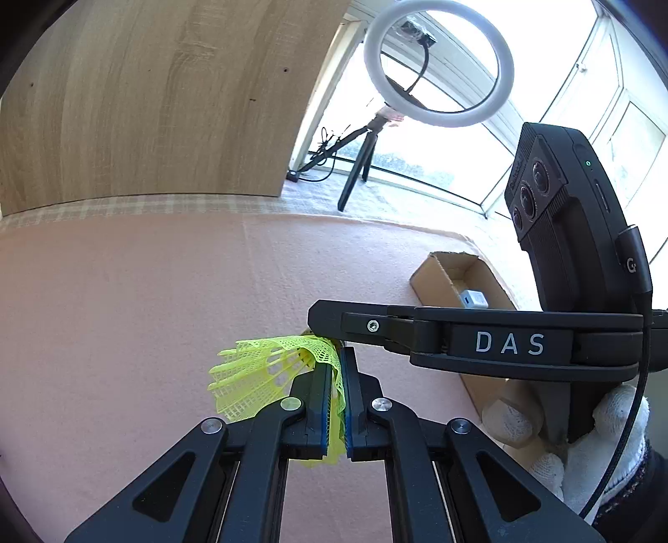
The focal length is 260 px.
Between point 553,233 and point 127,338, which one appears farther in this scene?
point 127,338

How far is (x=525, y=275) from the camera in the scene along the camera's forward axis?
76.0 centimetres

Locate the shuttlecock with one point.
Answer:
[267,378]

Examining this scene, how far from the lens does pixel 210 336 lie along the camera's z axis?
21.6 centimetres

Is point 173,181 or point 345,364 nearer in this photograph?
point 345,364

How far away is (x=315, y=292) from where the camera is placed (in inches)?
11.99

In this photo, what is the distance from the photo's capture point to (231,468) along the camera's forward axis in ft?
0.191

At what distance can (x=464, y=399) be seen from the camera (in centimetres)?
28.8

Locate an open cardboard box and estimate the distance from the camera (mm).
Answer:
(442, 272), 336 mm

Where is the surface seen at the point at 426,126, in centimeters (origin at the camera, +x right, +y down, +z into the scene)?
(24.8, -43.3, 57.5)

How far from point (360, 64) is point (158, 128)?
395mm

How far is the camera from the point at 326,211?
1.424ft

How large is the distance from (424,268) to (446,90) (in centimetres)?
53.0

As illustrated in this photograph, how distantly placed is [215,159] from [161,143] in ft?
0.278

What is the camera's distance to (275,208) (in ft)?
1.252

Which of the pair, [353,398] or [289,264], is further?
[289,264]

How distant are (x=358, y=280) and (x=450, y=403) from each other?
20.5 cm

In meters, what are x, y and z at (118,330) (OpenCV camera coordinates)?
(-0.203, 0.042, 0.173)

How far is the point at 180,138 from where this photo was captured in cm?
25.4
